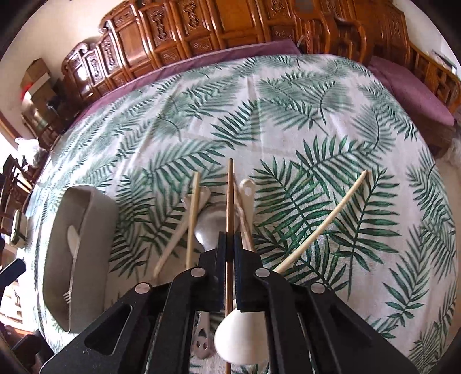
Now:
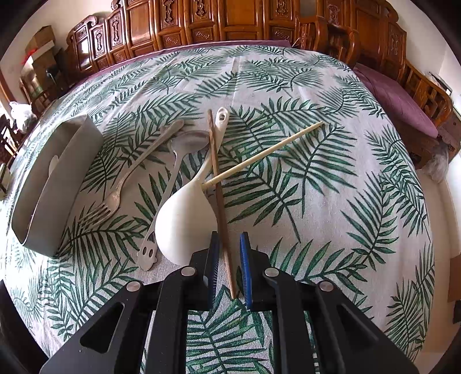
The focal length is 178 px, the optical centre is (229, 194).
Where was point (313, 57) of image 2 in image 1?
[330, 62]
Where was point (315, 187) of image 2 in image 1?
[361, 264]
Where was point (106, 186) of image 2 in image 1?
[138, 272]
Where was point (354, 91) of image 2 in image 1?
[384, 105]
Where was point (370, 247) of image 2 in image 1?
[403, 309]
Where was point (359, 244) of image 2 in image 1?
[394, 309]
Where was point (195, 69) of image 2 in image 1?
[205, 99]
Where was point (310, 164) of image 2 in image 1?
[358, 236]
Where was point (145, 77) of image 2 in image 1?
[149, 113]
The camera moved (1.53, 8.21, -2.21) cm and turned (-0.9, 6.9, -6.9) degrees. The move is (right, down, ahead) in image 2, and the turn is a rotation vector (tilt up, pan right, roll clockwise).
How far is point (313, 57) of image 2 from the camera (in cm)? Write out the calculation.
In image 1: (330, 62)
Lens distortion: too large to triangulate
Depth ≈ 33.8 cm
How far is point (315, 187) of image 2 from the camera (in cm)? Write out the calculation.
In image 1: (361, 264)
Lens distortion: too large to triangulate
Depth ≈ 15.6 cm
